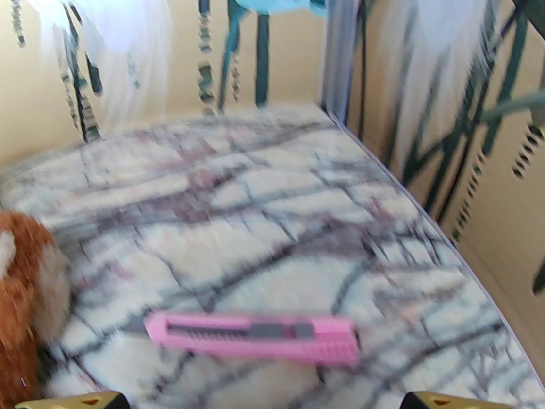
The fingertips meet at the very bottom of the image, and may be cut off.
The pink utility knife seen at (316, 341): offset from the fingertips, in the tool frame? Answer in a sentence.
It's 29 mm right, 70 mm down and 85 mm forward in the gripper's frame.
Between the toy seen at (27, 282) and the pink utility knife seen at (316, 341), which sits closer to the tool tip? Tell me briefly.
The pink utility knife, it's closer.
